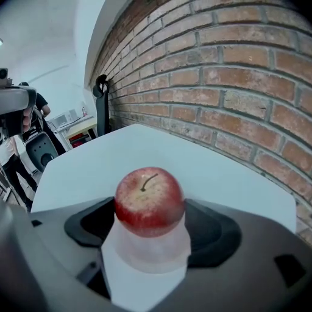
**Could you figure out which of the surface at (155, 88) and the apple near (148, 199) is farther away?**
The surface at (155, 88).

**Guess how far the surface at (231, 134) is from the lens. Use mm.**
215 millimetres.

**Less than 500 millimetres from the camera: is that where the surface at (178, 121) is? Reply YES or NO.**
YES.

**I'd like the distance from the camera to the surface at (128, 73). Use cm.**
41.3 centimetres.

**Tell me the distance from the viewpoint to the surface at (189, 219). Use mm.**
72 millimetres.

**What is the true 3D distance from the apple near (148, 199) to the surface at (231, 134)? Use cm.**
27.9 centimetres.

